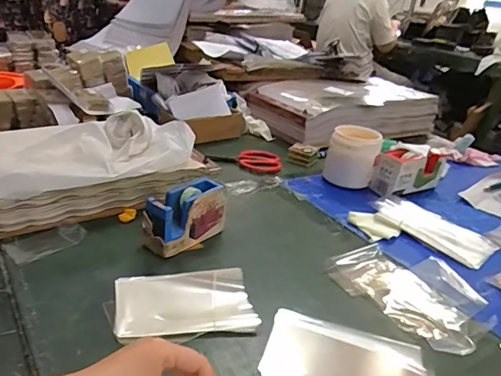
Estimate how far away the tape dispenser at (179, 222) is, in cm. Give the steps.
Edges: (142, 217), (225, 217)
Physical size: about 12.7 cm
Size in the image = 225 - 142 = 83 px
Focal length: about 440 px
Depth = focal length * physical size / size in the image = 440 * 12.7 / 83 = 67.3 cm
